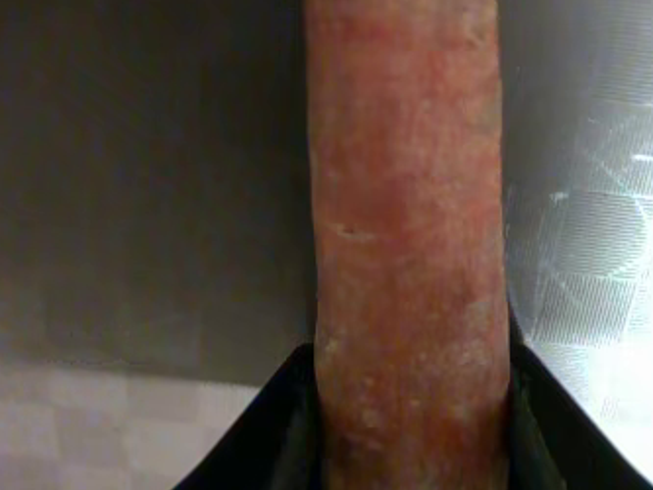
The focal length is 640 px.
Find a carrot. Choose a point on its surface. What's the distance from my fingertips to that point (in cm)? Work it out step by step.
Where the fingertips would meet: pixel (399, 379), depth ≈ 9.5 cm
Carrot: pixel (410, 355), depth ≈ 7.4 cm
Ahead = object depth - fingertip depth = 7.4 - 9.5 = -2.1 cm
Right of the fingertips ≈ 0.2 cm
Down from the fingertips ≈ -1.0 cm
Distance = √(ahead² + right² + down²) = √((-2.1)² + 0.2² + (-1.0)²) = 2.3 cm
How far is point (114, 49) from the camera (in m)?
0.08
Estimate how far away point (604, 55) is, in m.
0.08
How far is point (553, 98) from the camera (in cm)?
8.1
